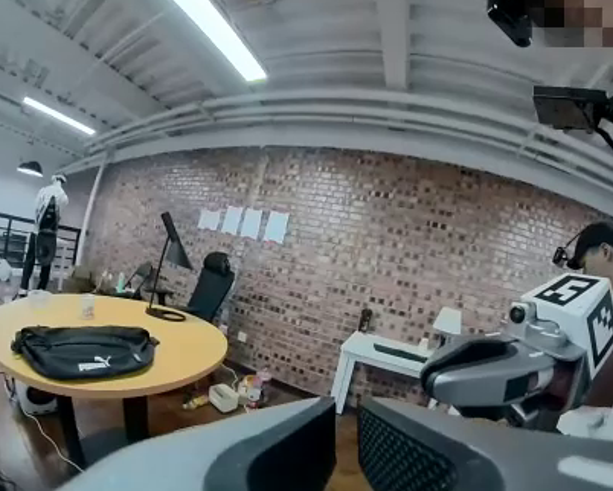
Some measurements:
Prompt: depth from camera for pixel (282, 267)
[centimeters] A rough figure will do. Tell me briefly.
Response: Pixel (282, 267) is at a depth of 214 cm.

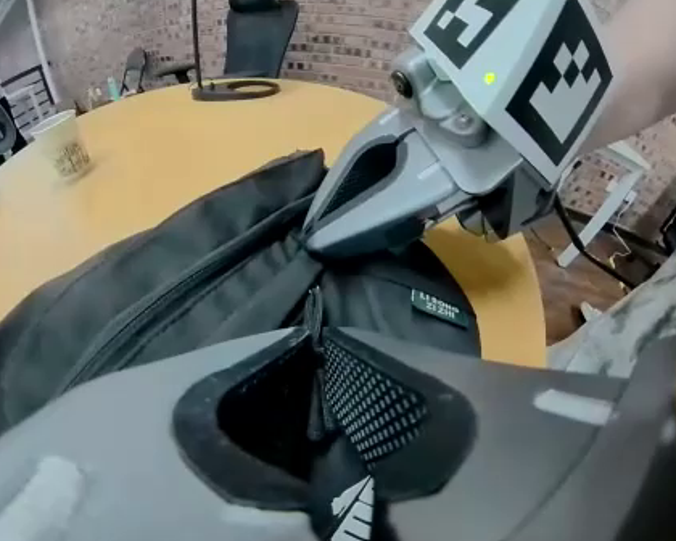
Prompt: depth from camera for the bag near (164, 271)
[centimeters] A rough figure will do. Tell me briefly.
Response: The bag near (164, 271) is at a depth of 10 cm.

